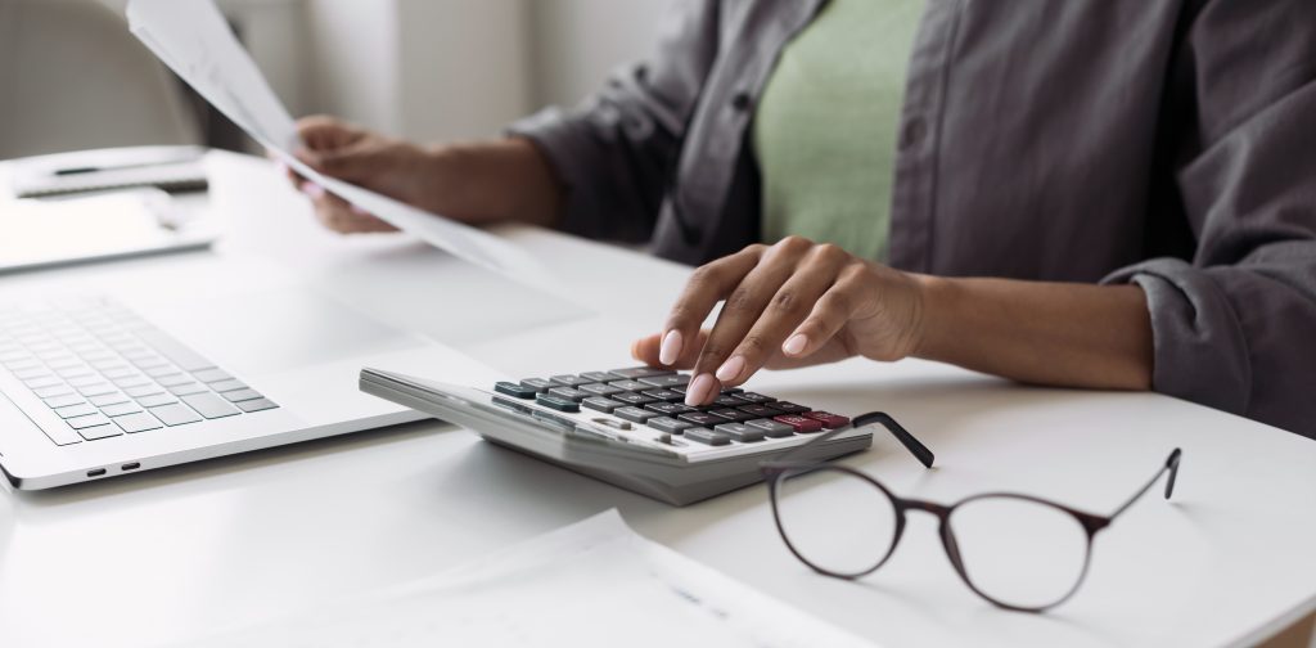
Work out how far the calculator at (634, 427) is from the camera's viewpoint.
Roughly 76.1 cm.
Which of the two, the eyeglass frame at (945, 511) or the calculator at (634, 427), is bigger when measured along its longest axis?
The calculator.
The eyeglasses at (970, 527) — how long is it?
Roughly 14.0 cm.
